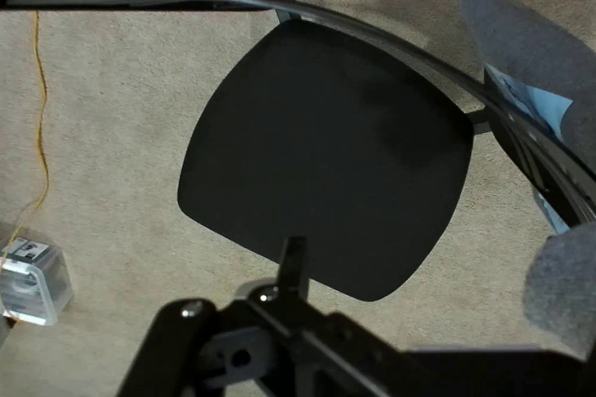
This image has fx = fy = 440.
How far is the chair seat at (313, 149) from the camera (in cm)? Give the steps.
Actual span ≈ 42.6 cm
Opposite edges: (211, 98), (450, 217)
Span in pixels = √((450 - 211)² + (217 - 98)²) = 267 px
Distance from the camera = focal length × actual span / span in pixels = 440 × 42.6 / 267 = 70.2 cm
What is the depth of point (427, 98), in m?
0.63
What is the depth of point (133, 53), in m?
1.12
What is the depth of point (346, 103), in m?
0.64
